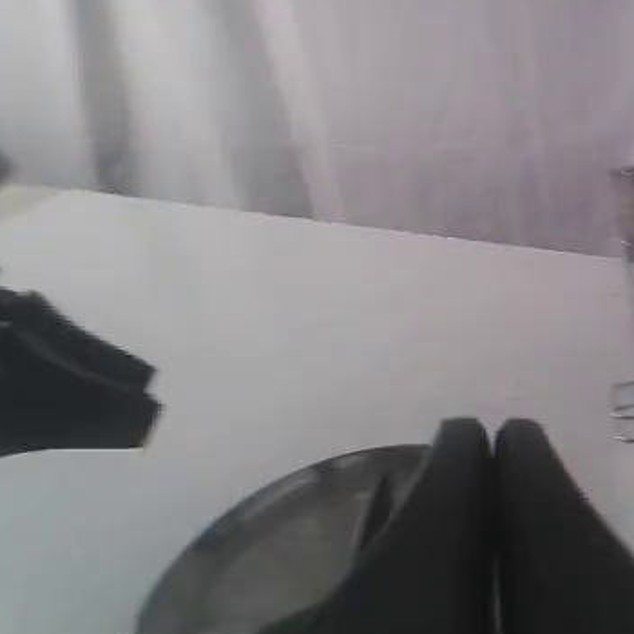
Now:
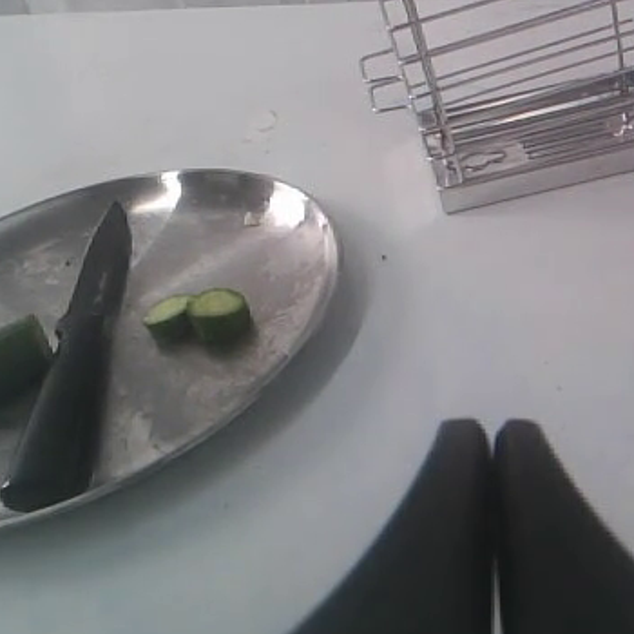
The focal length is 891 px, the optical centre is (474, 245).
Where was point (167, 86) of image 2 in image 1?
[429, 320]
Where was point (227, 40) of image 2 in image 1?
[481, 276]
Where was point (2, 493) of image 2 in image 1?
out of view
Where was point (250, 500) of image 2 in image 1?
out of view
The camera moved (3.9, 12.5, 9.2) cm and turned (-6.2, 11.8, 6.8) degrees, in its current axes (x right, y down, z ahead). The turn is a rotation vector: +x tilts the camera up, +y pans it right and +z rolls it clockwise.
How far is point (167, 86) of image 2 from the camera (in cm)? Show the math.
In image 1: (429, 320)
Lens distortion: small
Without the rotation = (429, 320) rotated by (6.2, -11.8, -6.8) degrees = (245, 240)
Parallax in y = 240 - 86 = 154 px
Pixels from centre = 240 - 245 = -5 px
Depth = (focal length × move down - pixels from centre × move ahead) / parallax = (891 × 12.5 - (-5) × 9.2) / 154 = (11137.5 - (-46)) / 154 = 11183.5 / 154 = 72.6 cm
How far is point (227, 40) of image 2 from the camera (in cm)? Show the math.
In image 1: (481, 276)
Lens distortion: small
Without the rotation = (481, 276) rotated by (6.2, -11.8, -6.8) degrees = (293, 189)
Parallax in y = 189 - 40 = 149 px
Pixels from centre = 189 - 245 = -56 px
Depth = (focal length × move down - pixels from centre × move ahead) / parallax = (891 × 12.5 - (-56) × 9.2) / 149 = (11137.5 - (-515.2)) / 149 = 11652.7 / 149 = 78.2 cm
